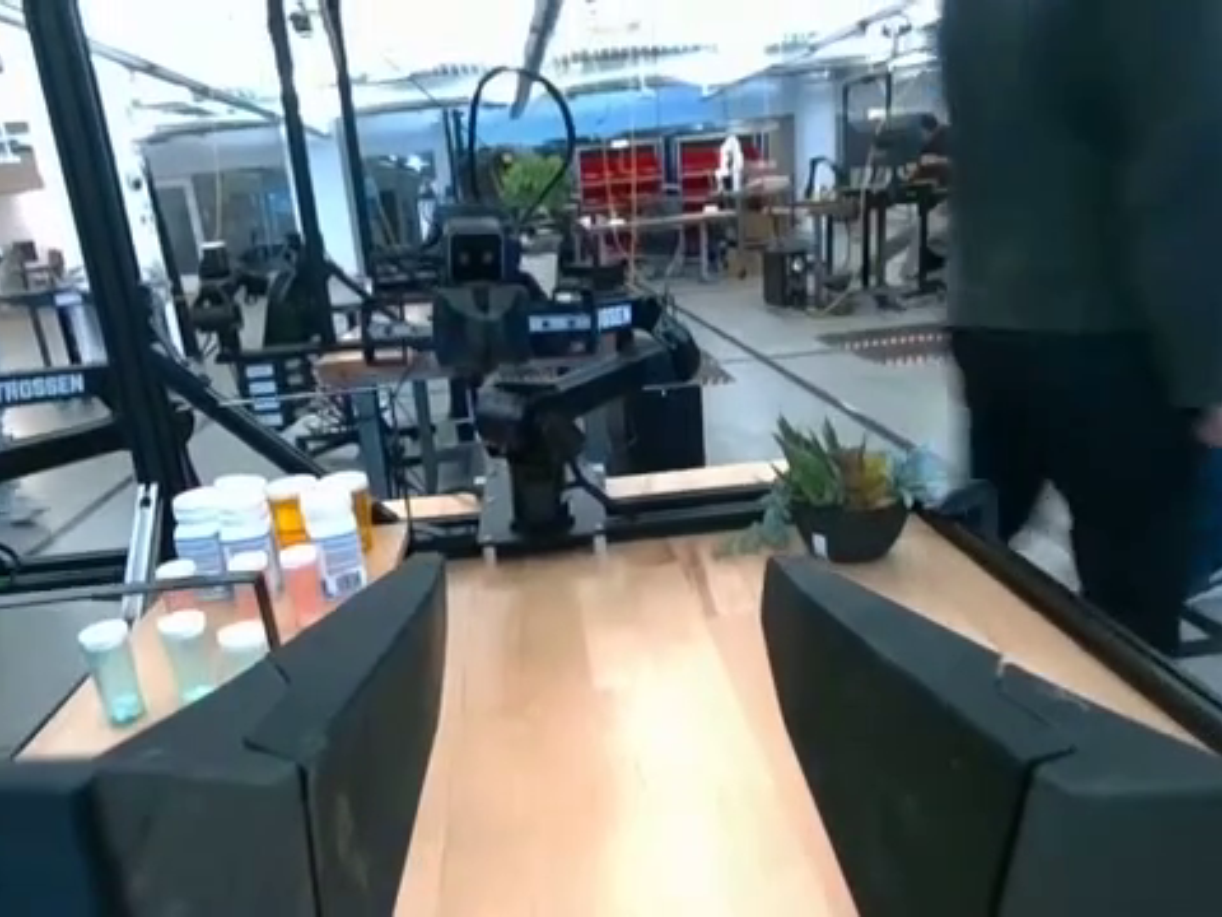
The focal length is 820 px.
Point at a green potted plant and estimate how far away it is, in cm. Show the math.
Location: (836, 500)
Opposite edges: (773, 484), (896, 539)
Apparent size = √((896 - 773)² + (539 - 484)²) = 135 px
True size ≈ 11.2 cm
Depth = focal length × true size / apparent size = 820 × 11.2 / 135 = 68.0 cm
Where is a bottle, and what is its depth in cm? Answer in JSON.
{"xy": [327, 500], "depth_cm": 65.4}
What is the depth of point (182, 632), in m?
0.499
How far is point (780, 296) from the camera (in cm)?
476.5
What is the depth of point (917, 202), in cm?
452.0
